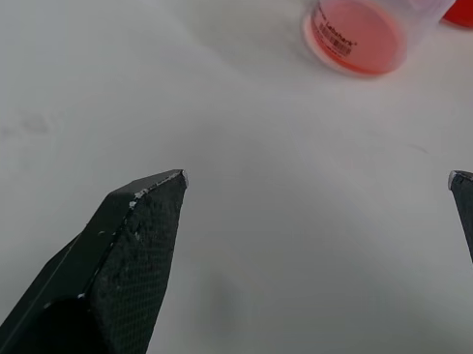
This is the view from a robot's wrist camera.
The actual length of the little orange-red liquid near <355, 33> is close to 5.6 centimetres.
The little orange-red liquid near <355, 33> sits 19.6 centimetres from the camera.
